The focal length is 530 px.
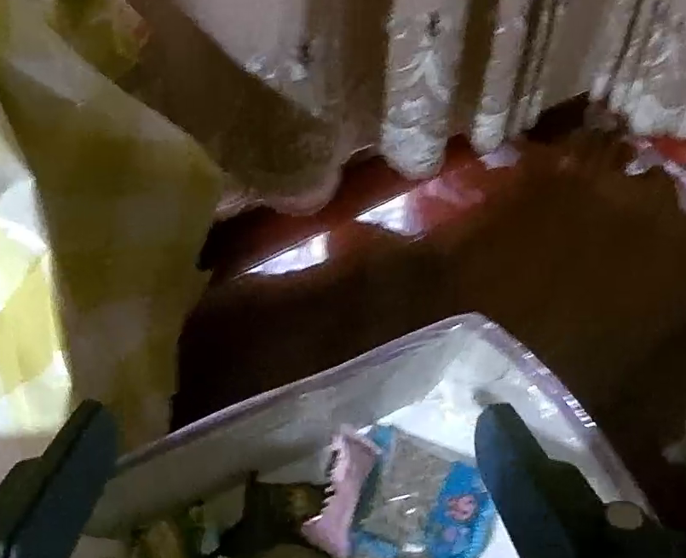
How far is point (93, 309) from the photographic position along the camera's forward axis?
43.1 cm

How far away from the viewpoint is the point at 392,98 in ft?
3.126

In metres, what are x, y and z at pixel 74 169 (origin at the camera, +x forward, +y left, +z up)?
(0.346, 0.196, 0.081)

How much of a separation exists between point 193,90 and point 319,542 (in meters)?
0.675

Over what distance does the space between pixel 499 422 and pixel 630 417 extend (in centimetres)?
104.5

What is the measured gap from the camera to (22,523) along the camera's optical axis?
0.065 meters

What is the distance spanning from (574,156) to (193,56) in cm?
113.5

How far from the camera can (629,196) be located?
1.327 meters

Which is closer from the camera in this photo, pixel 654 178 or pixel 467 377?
pixel 467 377

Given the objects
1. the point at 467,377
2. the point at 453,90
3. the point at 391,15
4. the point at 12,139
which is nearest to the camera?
the point at 12,139

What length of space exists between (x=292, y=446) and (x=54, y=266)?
190mm

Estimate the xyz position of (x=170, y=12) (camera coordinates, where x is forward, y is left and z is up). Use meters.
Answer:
(0.640, 0.236, 0.373)

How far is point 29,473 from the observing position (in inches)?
3.03

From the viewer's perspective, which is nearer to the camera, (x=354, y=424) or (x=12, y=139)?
(x=12, y=139)

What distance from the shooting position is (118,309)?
1.508 feet

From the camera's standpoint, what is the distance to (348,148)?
102.6 cm

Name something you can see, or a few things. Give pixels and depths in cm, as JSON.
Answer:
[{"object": "pink packet", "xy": [340, 494], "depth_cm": 31.5}, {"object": "white plastic bin", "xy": [466, 337], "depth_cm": 31.9}, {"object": "dark red floor", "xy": [459, 264], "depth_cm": 117.8}]

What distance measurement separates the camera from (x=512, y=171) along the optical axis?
1358 millimetres
